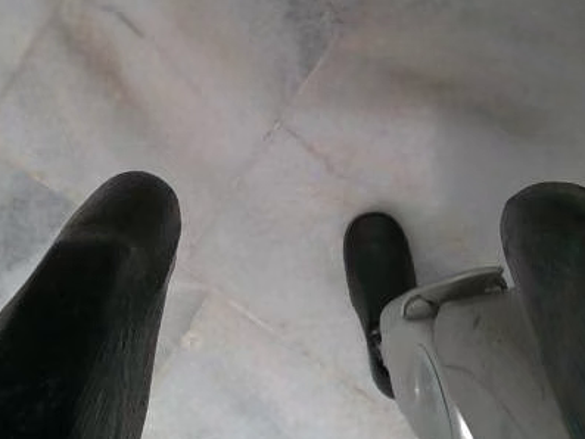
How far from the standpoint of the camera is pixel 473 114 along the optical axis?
2.001 feet

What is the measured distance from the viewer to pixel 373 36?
610 mm

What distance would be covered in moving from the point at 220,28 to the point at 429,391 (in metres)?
0.449

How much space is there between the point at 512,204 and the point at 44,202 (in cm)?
62.4

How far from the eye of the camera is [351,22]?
610mm

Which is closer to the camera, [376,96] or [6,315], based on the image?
[6,315]

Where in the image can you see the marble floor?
[268,15]

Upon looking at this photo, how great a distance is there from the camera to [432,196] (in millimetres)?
619

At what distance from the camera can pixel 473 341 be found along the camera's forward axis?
249 mm

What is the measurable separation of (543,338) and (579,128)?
58.3cm

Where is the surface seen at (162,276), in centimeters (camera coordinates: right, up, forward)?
(-1.9, -0.8, 9.1)

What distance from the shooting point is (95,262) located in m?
0.073

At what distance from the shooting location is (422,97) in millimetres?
612

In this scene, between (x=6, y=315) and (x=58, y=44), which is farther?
(x=58, y=44)

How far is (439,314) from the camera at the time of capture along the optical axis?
0.298 m

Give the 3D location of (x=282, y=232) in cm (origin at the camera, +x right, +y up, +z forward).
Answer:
(-1.1, -1.3, 63.3)

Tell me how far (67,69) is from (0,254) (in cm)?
21.2
